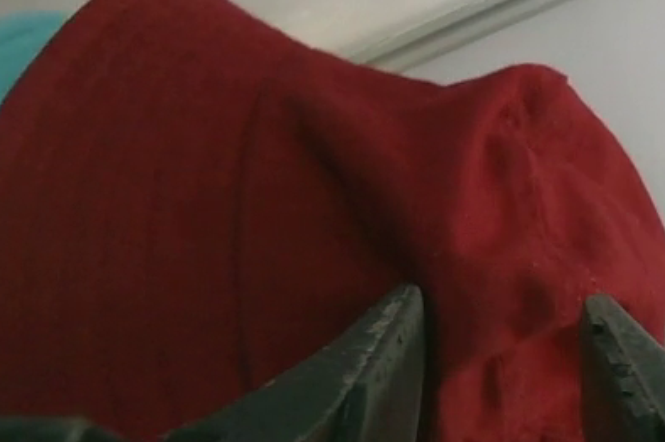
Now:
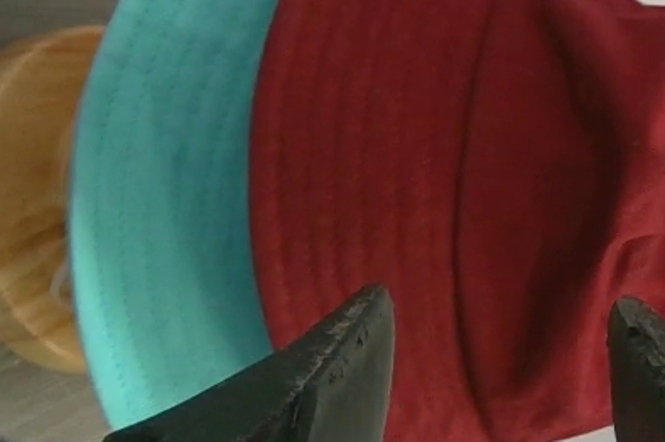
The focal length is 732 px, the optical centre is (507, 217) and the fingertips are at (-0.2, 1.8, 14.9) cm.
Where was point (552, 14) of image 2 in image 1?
[315, 128]
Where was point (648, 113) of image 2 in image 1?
[446, 212]
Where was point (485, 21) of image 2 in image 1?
[239, 158]
